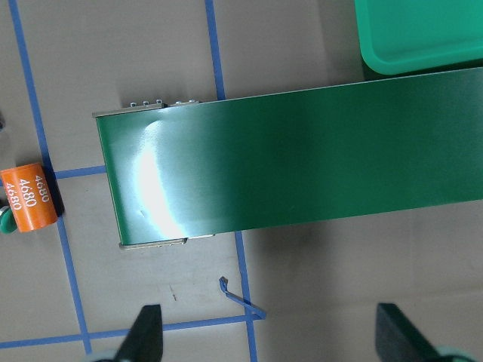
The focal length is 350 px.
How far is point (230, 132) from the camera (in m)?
0.383
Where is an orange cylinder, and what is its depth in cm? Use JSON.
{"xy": [26, 186], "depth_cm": 42.4}
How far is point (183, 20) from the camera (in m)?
0.432
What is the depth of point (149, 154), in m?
0.387
